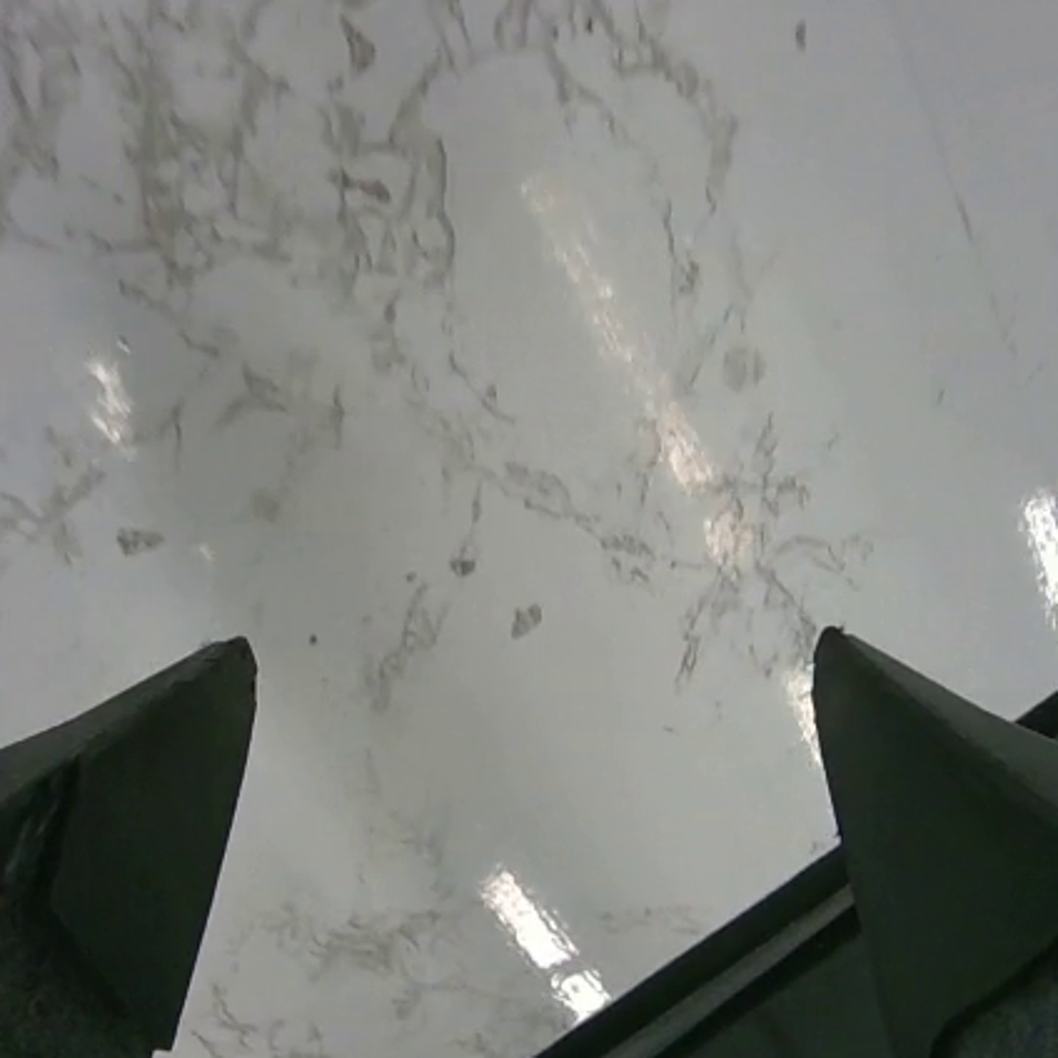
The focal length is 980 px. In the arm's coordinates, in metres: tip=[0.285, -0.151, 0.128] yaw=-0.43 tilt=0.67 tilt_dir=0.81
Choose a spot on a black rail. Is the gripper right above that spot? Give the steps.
Black rail: pixel (754, 944)
Going straight down, the gripper lands at: (423, 498)
Offset right in the image ≈ 0.113 m
Offset up in the image ≈ -0.169 m
Image right, in the arm's axes = (cos(yaw), sin(yaw)) = (cos(-0.43), sin(-0.43)) = (0.909, -0.417)
Image up, in the arm's axes = (-sin(yaw), cos(yaw)) = (0.417, 0.909)
Move = offset right × image right + offset up × image up = 0.113 × (0.909, -0.417) + (-0.169) × (0.417, 0.909) = (0.032, -0.201) m
Target = tip + move = (0.285, -0.151) + (0.032, -0.201) = (0.317, -0.352) m
Length of the move = √(0.032² + (-0.201)²) = 0.204 m
Lined up (within 0.02 m)? 0.204 ≥ 0.02, so no
